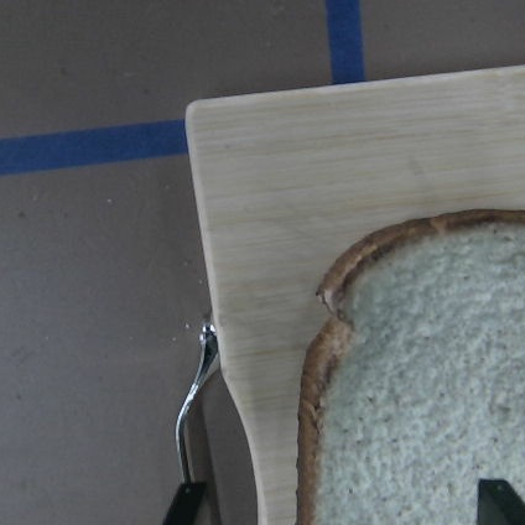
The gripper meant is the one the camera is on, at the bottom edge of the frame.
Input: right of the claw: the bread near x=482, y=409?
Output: yes
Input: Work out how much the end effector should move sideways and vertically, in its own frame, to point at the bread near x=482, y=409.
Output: right 1.7 in and up 0.9 in
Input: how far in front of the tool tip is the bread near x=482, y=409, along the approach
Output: approx. 0.7 in
